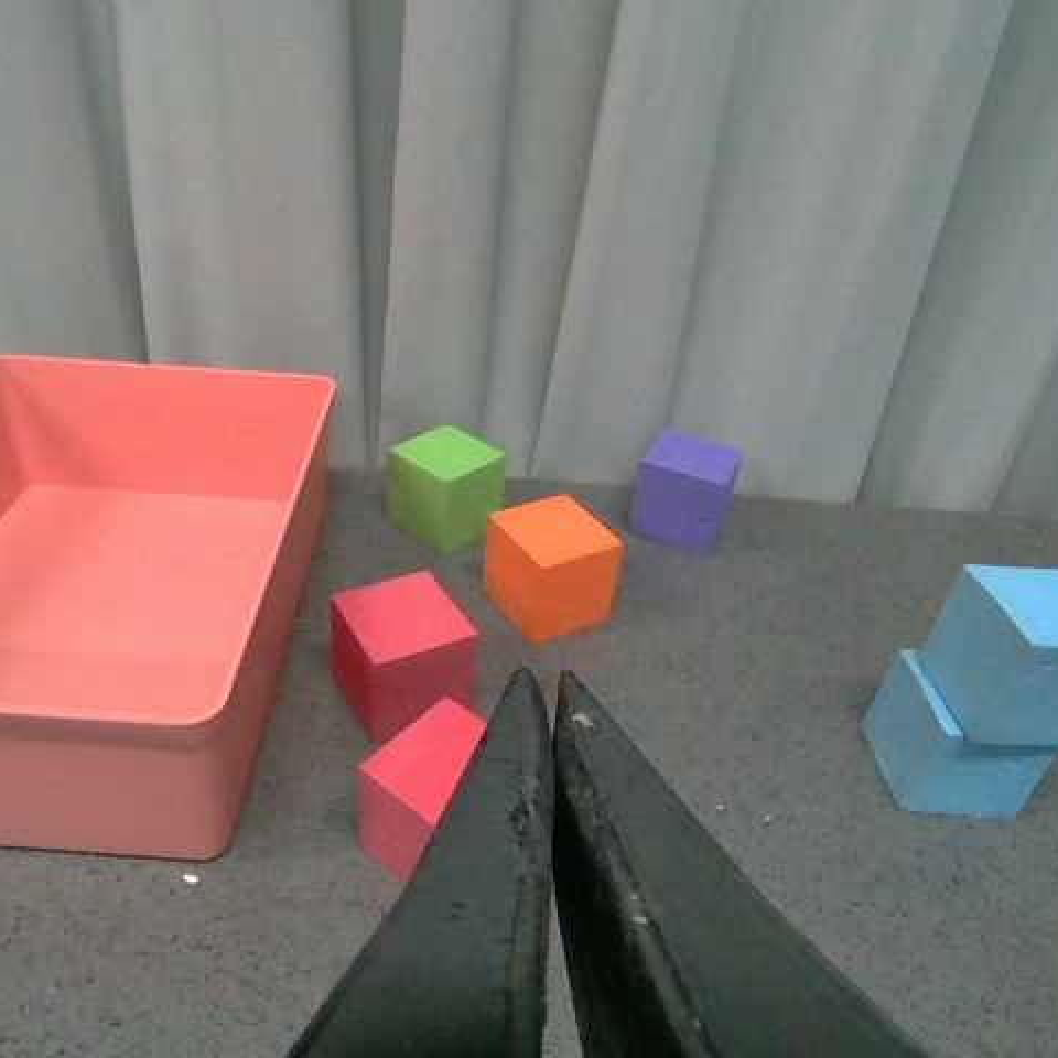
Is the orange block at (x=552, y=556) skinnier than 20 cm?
Yes.
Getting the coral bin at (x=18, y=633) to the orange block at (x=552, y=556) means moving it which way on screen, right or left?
Right.
